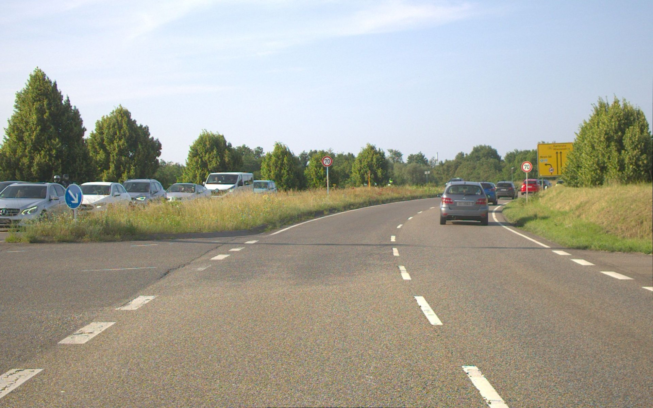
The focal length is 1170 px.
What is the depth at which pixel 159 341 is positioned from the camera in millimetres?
11000

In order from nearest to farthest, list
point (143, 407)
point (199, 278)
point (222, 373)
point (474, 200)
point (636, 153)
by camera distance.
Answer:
1. point (143, 407)
2. point (222, 373)
3. point (199, 278)
4. point (474, 200)
5. point (636, 153)

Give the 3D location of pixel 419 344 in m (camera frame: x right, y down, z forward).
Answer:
(0.89, 1.36, 10.99)

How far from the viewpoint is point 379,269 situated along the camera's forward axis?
20.4m

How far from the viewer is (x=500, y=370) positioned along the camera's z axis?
9.56 m

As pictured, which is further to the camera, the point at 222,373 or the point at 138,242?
the point at 138,242

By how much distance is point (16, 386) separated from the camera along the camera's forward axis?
8.57m

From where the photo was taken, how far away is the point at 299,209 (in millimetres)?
46145

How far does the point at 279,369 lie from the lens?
9519 mm

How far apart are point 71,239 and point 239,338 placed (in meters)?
16.8

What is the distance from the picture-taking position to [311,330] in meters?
12.0

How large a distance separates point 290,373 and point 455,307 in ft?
17.8

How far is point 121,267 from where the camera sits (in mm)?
20168

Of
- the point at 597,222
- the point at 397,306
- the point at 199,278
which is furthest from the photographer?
the point at 597,222

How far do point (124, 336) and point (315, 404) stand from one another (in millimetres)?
3841

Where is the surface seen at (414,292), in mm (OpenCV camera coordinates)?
(1251, 1287, 16198)

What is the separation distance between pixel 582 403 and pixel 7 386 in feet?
13.6

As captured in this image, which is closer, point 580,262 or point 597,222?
point 580,262

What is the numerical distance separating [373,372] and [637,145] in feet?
174

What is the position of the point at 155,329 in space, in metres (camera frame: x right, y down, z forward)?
(-1.72, 1.32, 11.91)

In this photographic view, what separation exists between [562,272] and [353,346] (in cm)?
1031

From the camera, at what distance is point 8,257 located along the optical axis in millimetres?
22450

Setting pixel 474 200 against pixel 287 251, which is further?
pixel 474 200
